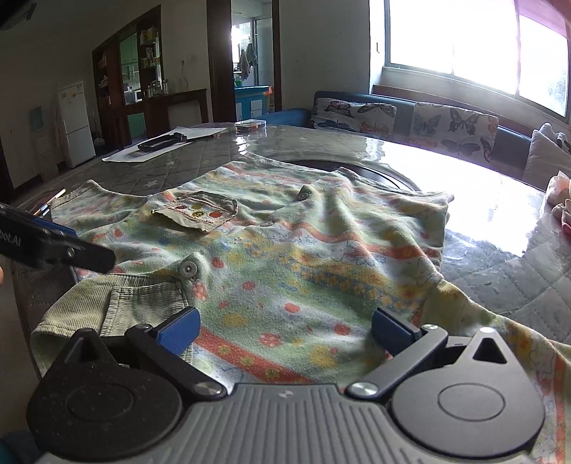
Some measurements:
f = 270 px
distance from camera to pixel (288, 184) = 0.3 m
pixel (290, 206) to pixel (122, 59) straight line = 5.1 m
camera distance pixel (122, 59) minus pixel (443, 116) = 1.6 m
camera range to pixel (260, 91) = 3.2 m
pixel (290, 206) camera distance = 0.3 m
